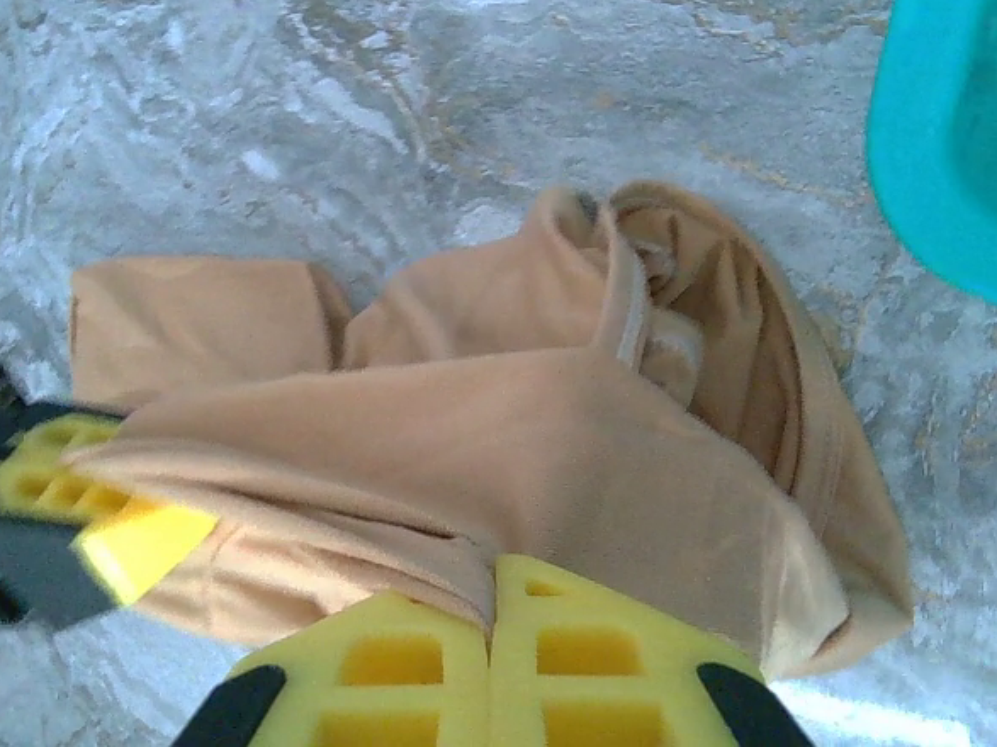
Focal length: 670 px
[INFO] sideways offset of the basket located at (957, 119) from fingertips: right by 8.5 cm
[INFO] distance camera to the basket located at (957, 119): 11.9 cm
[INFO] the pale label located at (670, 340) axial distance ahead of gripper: 13.3 cm
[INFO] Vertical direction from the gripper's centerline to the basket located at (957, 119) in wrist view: up
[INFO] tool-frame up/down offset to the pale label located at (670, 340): down by 2.3 cm
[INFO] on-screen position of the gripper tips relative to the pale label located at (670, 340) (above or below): below
